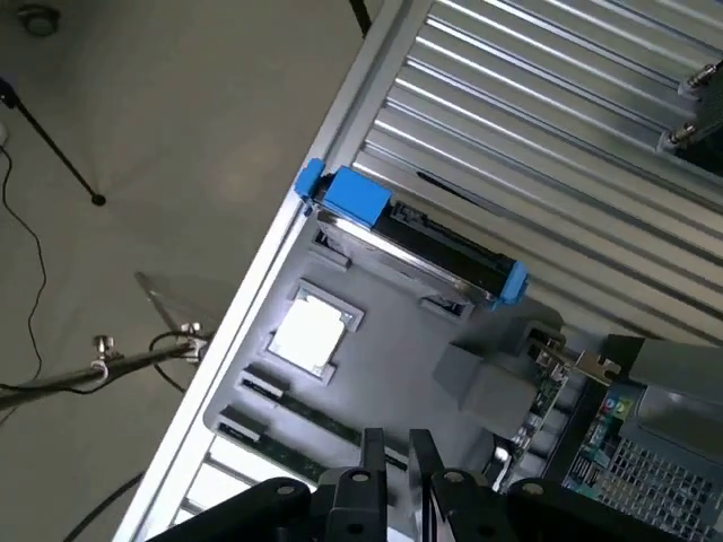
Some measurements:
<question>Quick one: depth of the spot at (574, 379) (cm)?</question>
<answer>34.7</answer>
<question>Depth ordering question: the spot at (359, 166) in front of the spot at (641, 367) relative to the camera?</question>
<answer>Nope.</answer>
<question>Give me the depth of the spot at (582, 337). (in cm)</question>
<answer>35.1</answer>
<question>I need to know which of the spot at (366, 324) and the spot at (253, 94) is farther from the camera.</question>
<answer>spot at (253, 94)</answer>
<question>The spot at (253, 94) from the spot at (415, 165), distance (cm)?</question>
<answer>105.0</answer>
